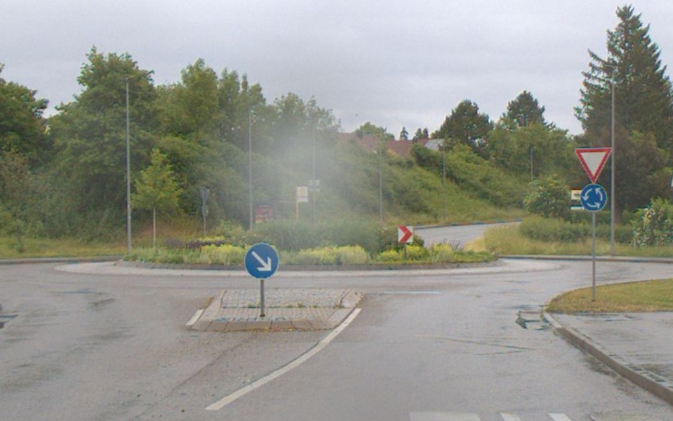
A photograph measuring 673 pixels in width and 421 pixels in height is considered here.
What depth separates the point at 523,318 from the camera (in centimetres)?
2668

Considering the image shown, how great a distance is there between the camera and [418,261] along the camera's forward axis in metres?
43.7

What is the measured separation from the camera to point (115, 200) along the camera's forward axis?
79871 millimetres

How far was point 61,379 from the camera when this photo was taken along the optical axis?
586 inches

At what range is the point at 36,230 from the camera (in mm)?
78267

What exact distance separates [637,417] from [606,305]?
677 inches

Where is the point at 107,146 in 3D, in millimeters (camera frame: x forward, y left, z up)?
(77506, 13335, 3560)

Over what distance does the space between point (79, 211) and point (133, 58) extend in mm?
9501

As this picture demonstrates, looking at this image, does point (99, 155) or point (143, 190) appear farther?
point (99, 155)

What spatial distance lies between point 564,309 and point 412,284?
8.83m

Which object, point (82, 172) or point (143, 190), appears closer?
point (143, 190)

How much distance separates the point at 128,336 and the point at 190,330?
1.11 metres

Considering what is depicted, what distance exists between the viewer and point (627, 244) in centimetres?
6337

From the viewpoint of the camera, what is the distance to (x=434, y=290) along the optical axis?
111 ft

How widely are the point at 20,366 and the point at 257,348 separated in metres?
3.43

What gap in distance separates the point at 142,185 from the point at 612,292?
43.6 m

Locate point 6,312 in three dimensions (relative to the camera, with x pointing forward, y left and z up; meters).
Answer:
(30.14, 7.47, -2.20)

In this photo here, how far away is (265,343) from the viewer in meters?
19.8

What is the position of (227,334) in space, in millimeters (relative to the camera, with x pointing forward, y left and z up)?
(22126, 1829, -1987)

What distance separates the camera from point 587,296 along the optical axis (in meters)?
29.6
